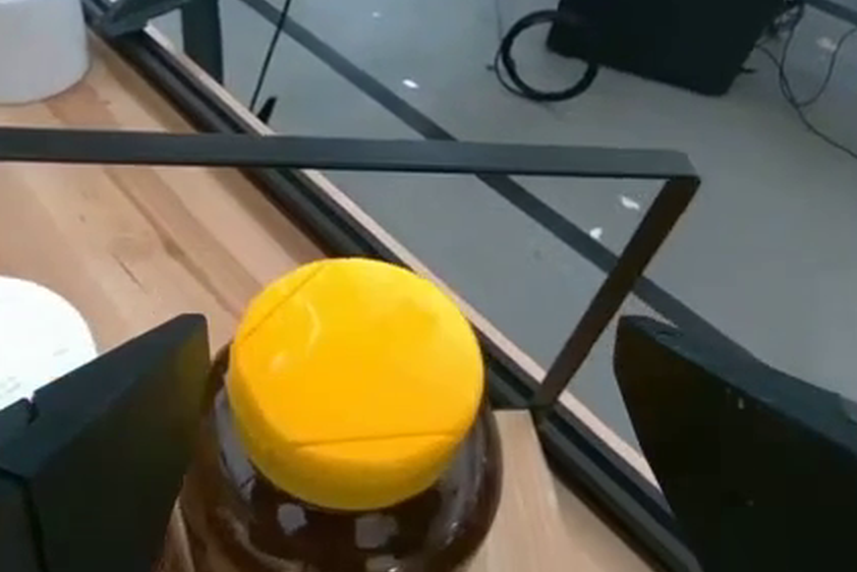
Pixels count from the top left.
Question: In gripper coordinates, how is the yellow cap located at x=361, y=389 offset from the fingertips? [cm] Reply in plain English.
Answer: Estimate: 1.0 cm to the left, 1.1 cm down and 0.1 cm forward.

